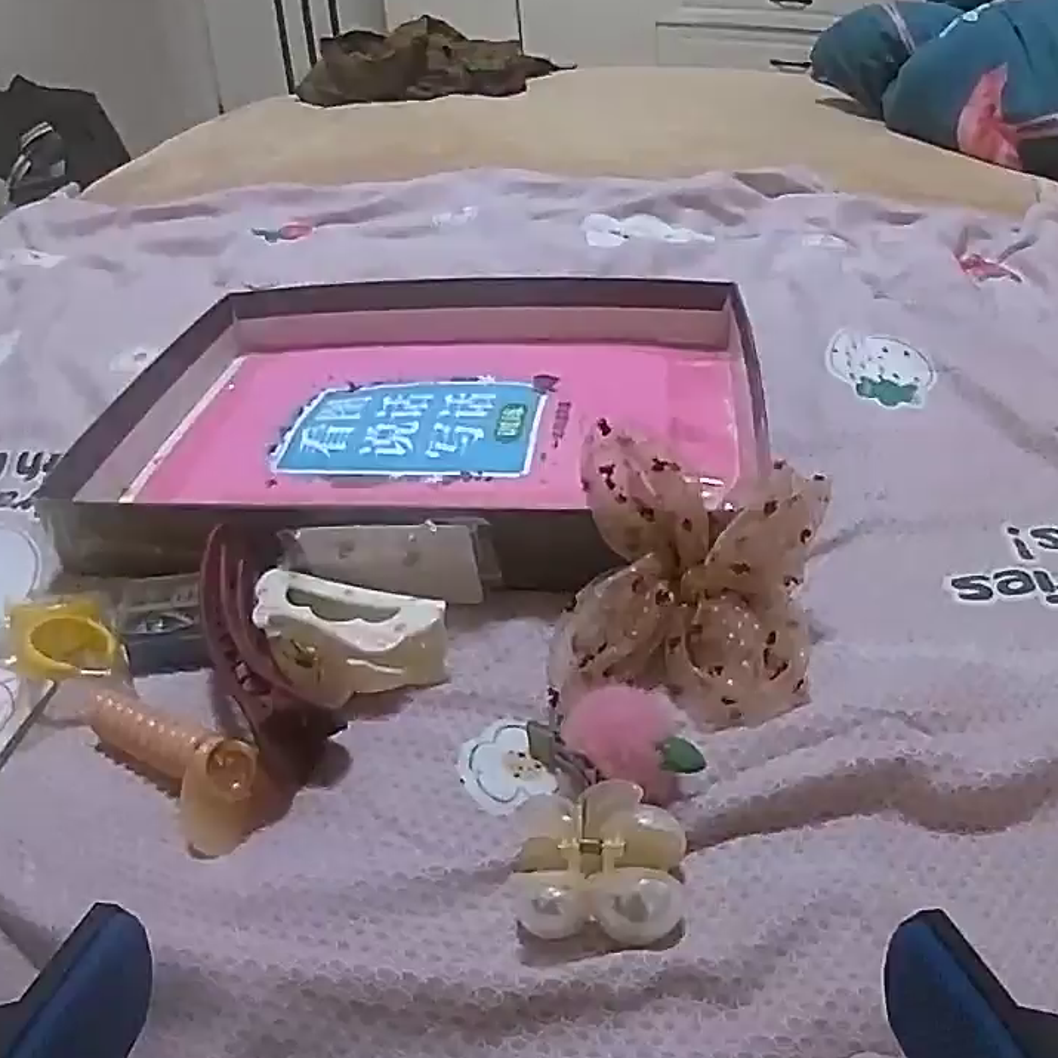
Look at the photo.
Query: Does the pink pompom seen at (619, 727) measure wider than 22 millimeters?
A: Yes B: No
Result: A
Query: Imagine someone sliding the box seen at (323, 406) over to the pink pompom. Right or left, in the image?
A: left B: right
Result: B
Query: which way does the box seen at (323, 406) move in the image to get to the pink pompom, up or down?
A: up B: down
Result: B
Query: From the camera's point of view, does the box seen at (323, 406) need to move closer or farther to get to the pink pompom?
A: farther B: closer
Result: B
